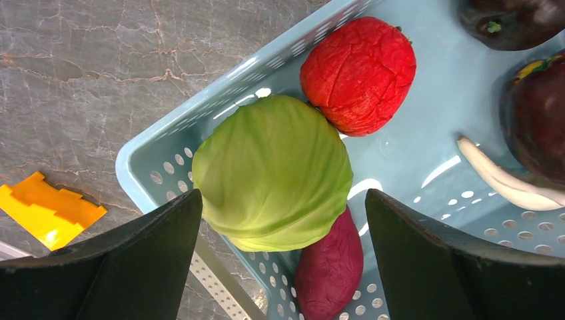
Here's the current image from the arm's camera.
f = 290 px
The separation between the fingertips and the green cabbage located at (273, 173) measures 1.4 centimeters.
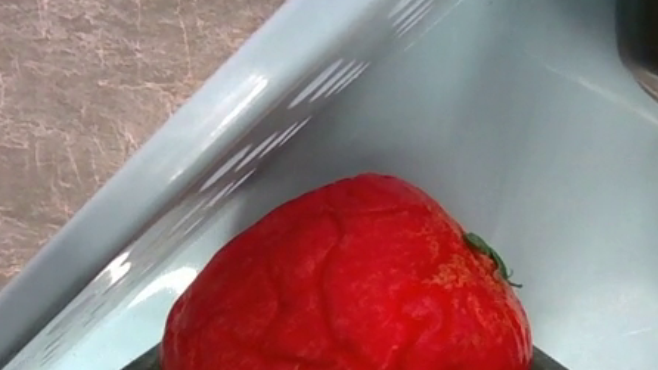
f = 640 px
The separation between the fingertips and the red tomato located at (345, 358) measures 5.6 centimeters.
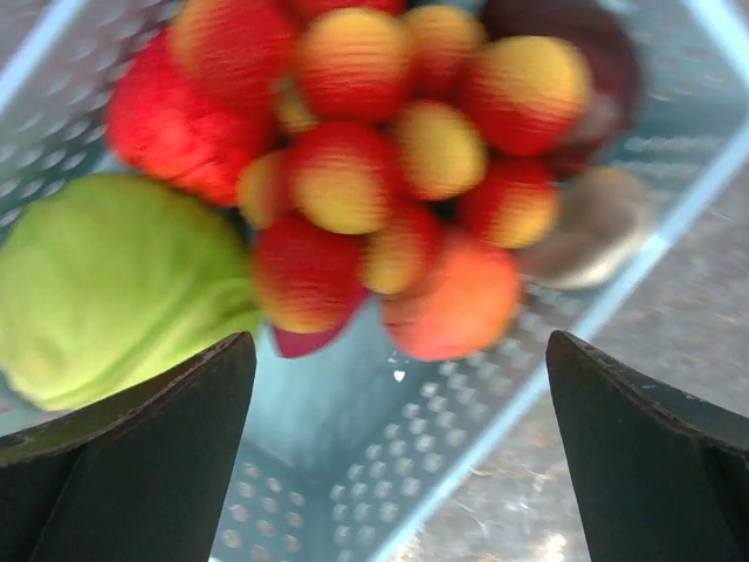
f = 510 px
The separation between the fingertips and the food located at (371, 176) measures 5.3 centimeters.
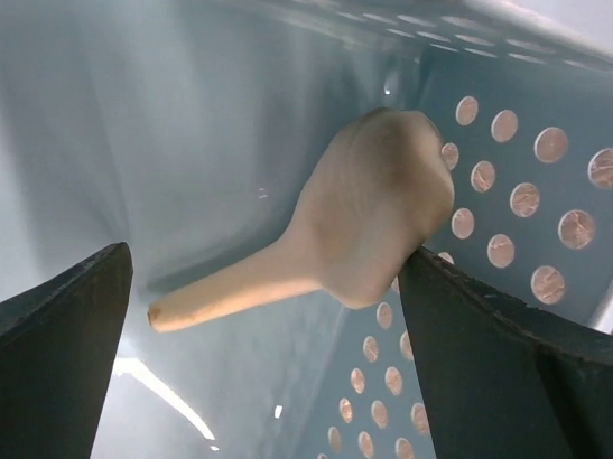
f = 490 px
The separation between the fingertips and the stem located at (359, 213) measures 3.3 centimeters.
